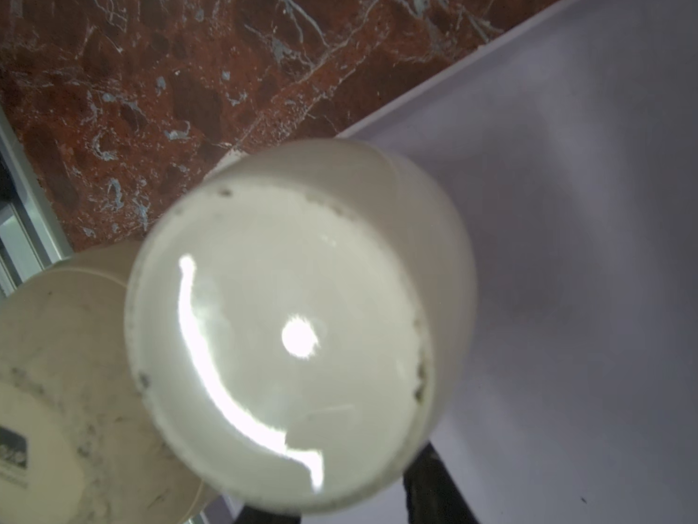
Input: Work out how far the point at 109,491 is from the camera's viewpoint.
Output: Approx. 8.5 cm.
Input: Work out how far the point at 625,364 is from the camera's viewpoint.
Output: Approx. 13.1 cm.
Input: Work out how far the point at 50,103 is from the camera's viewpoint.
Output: Approx. 18.1 cm.
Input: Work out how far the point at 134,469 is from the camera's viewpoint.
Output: Approx. 8.6 cm.
